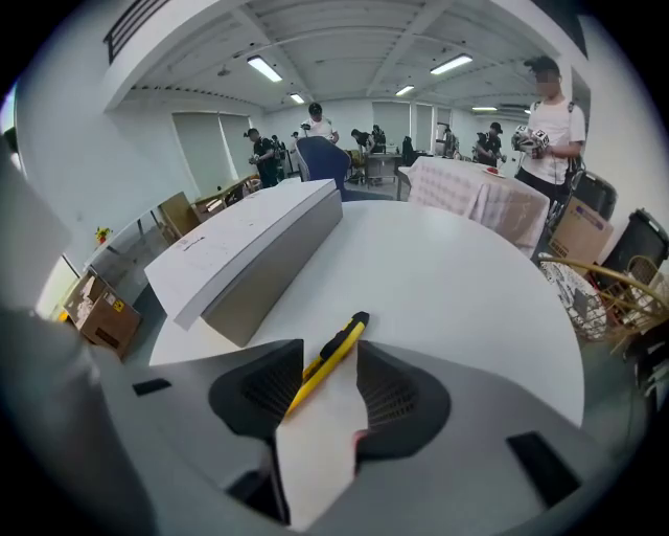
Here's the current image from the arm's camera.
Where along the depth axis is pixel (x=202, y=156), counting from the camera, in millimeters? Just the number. 2352
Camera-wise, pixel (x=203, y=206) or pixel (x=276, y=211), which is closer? pixel (x=276, y=211)
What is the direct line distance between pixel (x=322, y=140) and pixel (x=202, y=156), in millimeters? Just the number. 3425
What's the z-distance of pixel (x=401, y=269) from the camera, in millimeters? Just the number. 164
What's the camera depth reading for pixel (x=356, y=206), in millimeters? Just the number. 303
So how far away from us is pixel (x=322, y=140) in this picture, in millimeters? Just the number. 834
